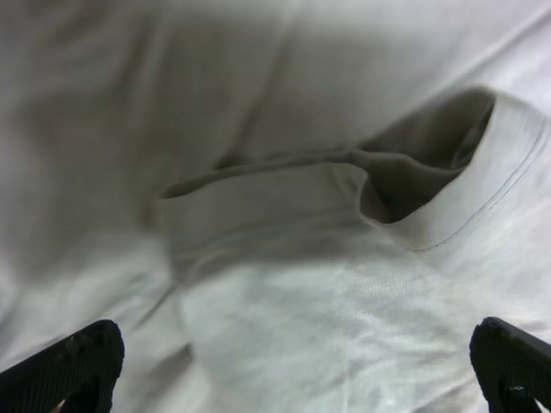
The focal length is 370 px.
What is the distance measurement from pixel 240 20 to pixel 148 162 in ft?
0.199

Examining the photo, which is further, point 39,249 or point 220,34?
point 39,249

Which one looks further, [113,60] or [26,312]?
[26,312]

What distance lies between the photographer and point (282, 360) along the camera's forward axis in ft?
0.497

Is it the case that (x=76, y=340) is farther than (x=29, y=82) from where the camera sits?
No

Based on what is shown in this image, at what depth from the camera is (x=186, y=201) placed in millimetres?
141

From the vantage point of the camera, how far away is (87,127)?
14.1 centimetres

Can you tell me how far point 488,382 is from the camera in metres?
0.086

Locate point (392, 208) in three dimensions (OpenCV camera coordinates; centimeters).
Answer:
(4.3, 0.1, 13.5)

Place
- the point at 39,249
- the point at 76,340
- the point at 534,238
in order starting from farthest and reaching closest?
1. the point at 39,249
2. the point at 534,238
3. the point at 76,340

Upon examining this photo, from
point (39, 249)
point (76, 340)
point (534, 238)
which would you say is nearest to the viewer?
point (76, 340)

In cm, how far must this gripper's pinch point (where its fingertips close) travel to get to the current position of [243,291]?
5.3

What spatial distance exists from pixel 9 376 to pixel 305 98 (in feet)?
0.360

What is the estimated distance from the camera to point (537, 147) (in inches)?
4.69

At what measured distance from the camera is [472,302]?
141mm

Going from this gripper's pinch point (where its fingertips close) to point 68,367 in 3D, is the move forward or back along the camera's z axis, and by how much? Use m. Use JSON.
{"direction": "back", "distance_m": 0.019}

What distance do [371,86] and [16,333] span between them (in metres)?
0.174

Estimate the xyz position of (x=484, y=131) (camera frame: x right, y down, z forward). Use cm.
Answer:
(7.0, -2.5, 12.0)

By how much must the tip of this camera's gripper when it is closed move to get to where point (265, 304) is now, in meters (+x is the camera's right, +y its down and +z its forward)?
(-0.008, 0.005, 0.051)

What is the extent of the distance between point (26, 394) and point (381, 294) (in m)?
0.114

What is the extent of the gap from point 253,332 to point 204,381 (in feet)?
0.103

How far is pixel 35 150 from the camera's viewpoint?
144 mm

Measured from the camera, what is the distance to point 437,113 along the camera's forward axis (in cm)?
12.8

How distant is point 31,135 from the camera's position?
0.470 feet

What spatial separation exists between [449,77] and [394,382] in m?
0.121

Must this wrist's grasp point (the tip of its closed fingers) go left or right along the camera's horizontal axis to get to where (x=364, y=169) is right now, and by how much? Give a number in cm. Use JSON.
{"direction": "right", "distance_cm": 2.7}

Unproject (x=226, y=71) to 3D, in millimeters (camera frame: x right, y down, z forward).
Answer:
(-17, -47, 132)
